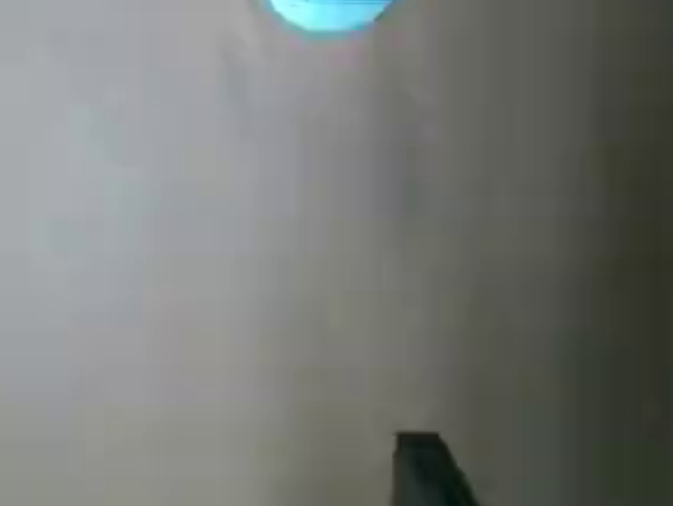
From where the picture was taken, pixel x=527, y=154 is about 62.4 cm away.
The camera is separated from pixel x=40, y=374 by 65.0 cm.
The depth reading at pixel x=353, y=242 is 63.5 cm.
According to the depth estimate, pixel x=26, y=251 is 61.5 cm from the camera.
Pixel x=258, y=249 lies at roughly 63.1 cm from the camera.
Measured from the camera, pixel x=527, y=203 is 63.7 cm away.
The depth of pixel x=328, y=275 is 64.2 cm.
